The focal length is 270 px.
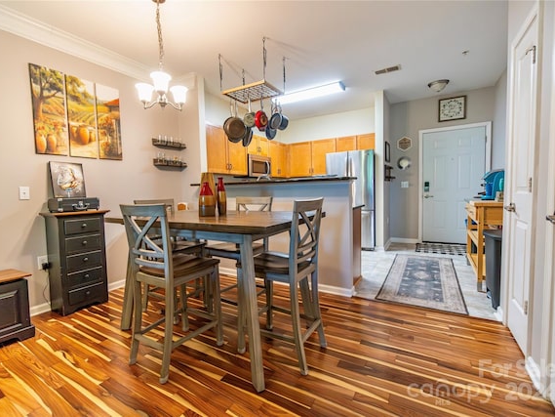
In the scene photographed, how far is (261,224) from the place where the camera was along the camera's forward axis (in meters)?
1.45

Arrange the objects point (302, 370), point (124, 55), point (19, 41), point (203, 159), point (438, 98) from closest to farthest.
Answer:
point (302, 370), point (19, 41), point (124, 55), point (203, 159), point (438, 98)

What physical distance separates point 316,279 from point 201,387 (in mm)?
903

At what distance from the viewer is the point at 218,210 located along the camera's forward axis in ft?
6.70

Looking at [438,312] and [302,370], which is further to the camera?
[438,312]

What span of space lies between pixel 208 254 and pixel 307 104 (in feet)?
12.0

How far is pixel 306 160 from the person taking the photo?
5.68 metres

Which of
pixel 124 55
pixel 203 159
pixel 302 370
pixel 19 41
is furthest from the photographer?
pixel 203 159

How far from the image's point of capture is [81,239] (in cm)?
244

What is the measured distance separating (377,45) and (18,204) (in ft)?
12.6

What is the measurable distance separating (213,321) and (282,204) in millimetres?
1503

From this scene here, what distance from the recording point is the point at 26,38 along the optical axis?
232cm

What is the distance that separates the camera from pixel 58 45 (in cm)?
252

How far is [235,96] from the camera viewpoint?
122 inches

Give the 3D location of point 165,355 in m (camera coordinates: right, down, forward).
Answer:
(-0.63, 0.83, 1.50)

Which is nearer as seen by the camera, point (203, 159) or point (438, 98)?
point (203, 159)

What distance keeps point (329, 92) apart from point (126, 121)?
2945 mm

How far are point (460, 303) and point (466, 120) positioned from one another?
3539mm

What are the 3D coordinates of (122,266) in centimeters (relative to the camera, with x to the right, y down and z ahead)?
(-184, 68, 316)

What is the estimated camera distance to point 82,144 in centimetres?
272

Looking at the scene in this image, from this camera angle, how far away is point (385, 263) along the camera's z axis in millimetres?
3901

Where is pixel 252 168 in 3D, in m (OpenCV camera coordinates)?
(-0.45, -0.69, 4.70)

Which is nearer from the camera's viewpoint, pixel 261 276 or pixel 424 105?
pixel 261 276
